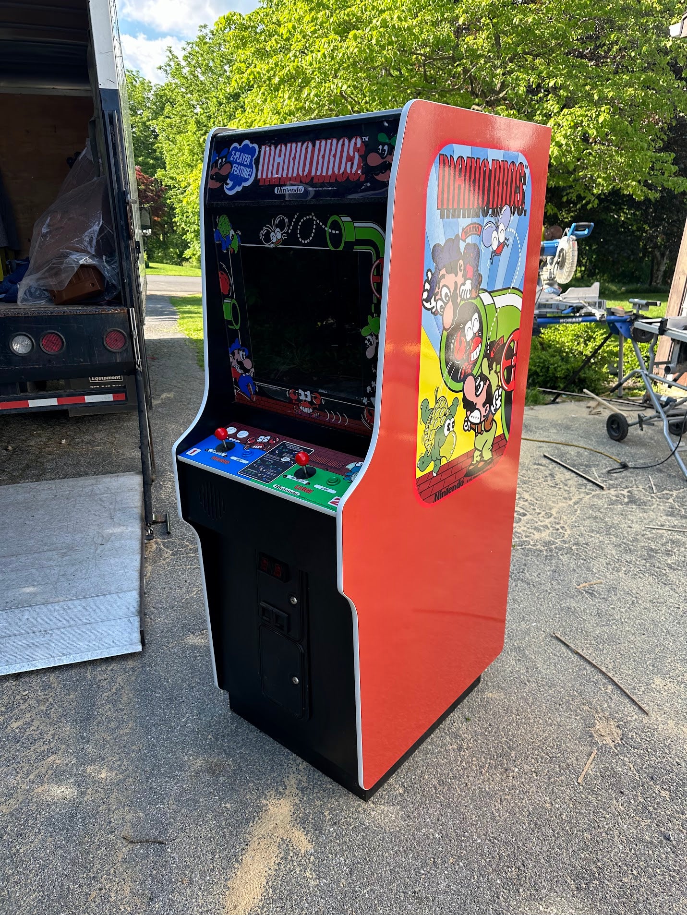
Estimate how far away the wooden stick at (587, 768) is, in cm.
241.4
